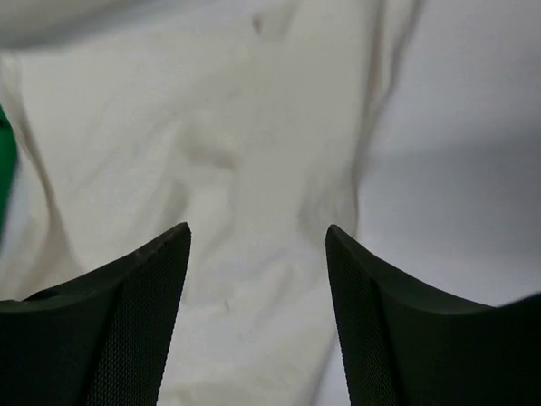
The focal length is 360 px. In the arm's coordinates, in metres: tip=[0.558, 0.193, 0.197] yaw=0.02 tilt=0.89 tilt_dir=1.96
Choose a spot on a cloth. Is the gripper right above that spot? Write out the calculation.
Cloth: at (245, 152)
Where the gripper would land: (347, 198)
Offset right in the image ~ -0.097 m
Offset up in the image ~ 0.041 m
Image right, in the arm's axes = (cos(yaw), sin(yaw)) = (cos(0.02), sin(0.02)) = (1.000, 0.020)
Image up, in the arm's axes = (-sin(yaw), cos(yaw)) = (-0.020, 1.000)
Move = offset right * image right + offset up * image up = -0.097 * (1.000, 0.020) + 0.041 * (-0.020, 1.000) = (-0.098, 0.039) m
New position = tip + move = (0.558, 0.193) + (-0.098, 0.039) = (0.460, 0.232) m
Length of the move = sqrt((-0.098)**2 + 0.039**2) = 0.105 m
Lined up (within 0.02 m)? 0.105 >= 0.02, so no
